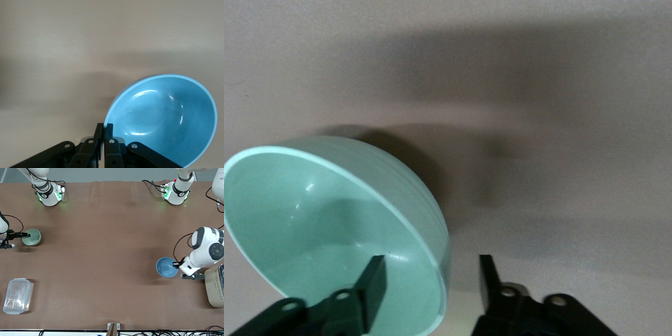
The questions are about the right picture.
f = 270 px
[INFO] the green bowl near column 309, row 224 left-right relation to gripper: Left
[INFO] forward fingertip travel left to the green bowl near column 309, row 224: 3 cm
